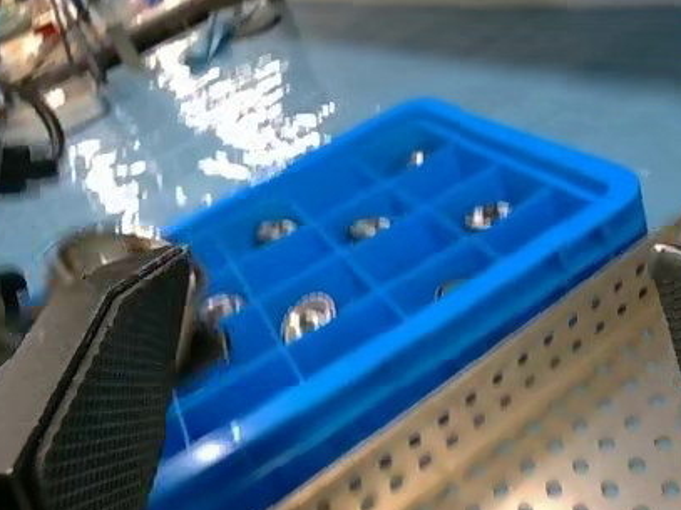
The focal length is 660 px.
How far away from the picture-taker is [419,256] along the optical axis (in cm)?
36.3

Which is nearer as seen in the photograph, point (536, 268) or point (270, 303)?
point (536, 268)

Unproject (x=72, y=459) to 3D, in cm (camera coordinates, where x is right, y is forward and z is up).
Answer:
(-2.6, 6.6, -2.0)

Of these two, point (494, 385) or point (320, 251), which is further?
point (320, 251)

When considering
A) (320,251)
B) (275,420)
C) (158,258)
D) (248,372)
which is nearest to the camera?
(158,258)

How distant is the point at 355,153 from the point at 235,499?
254 millimetres

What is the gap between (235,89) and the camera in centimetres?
84.7

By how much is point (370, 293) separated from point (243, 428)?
0.110m

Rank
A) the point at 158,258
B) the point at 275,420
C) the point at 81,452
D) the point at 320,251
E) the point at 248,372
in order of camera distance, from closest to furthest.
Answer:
the point at 81,452 < the point at 158,258 < the point at 275,420 < the point at 248,372 < the point at 320,251

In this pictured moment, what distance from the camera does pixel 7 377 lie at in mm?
67

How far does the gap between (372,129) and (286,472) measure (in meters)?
0.255

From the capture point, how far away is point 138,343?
83mm

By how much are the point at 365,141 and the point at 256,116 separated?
0.338 metres

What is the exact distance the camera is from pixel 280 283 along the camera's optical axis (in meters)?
0.393

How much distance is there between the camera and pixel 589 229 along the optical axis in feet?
0.920

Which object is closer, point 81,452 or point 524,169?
point 81,452

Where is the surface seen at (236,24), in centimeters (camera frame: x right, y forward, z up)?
(-18.0, 111.2, 40.0)

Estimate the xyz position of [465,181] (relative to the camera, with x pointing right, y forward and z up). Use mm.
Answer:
(71, 375, 42)

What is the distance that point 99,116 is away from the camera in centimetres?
96.8

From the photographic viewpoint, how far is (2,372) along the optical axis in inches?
2.68

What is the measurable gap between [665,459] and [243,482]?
159 mm

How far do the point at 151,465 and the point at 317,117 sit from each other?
0.626 meters

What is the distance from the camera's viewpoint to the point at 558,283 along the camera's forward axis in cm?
28.3
